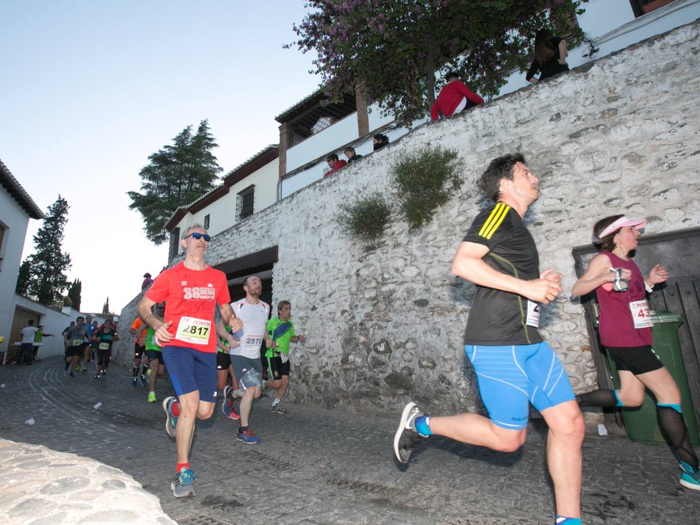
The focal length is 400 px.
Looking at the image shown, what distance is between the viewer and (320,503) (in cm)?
262

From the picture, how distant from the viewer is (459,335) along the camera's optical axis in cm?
580

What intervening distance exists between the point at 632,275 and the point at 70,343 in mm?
14988

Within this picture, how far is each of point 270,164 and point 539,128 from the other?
1325 centimetres

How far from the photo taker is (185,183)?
1191 inches

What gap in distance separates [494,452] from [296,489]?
199 centimetres

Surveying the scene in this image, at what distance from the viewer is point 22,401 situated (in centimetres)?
711

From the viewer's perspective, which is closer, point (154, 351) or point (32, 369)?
point (154, 351)

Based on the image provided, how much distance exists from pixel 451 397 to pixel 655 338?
2.55 m

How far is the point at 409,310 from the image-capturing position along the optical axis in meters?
6.45

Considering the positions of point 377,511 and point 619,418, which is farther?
point 619,418

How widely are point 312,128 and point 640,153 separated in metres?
12.7

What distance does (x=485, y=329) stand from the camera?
2.19 meters

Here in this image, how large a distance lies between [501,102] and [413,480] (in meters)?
5.44

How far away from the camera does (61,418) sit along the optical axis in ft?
18.2

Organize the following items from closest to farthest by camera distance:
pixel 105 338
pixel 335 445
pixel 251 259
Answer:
1. pixel 335 445
2. pixel 251 259
3. pixel 105 338

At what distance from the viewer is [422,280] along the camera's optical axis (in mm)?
6432

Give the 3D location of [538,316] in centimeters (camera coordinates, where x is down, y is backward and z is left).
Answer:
(30, -228, -104)

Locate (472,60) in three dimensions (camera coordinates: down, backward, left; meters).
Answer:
(-4.67, -9.41, -2.81)

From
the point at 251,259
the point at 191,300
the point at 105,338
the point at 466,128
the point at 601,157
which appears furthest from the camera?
the point at 105,338

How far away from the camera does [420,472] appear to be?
10.8 feet

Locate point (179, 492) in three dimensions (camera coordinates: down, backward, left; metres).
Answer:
(1.52, -2.62, 1.14)
